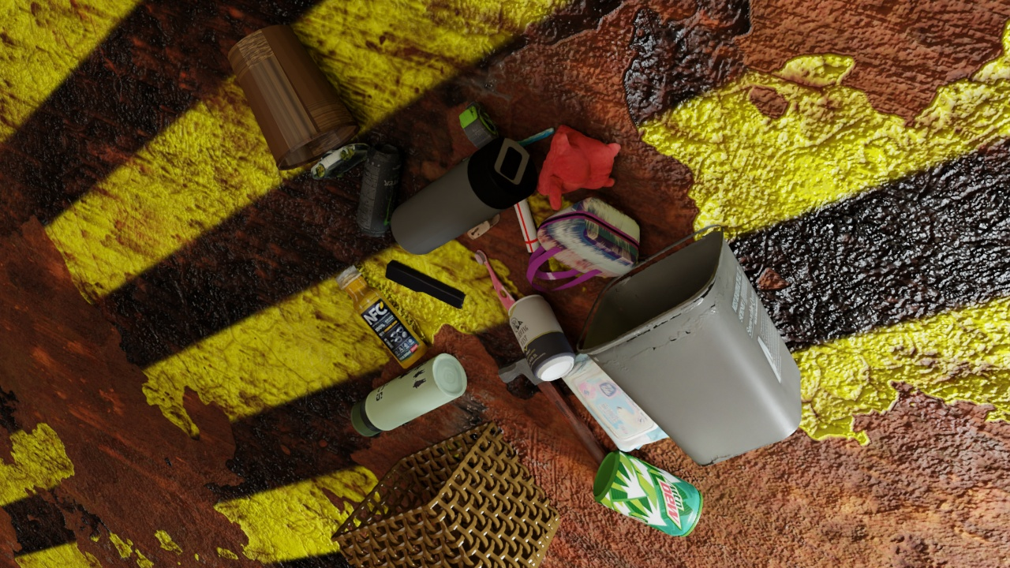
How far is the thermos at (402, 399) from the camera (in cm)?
122.7
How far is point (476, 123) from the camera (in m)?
0.944
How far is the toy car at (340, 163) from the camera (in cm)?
109.0
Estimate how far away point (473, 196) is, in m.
0.932
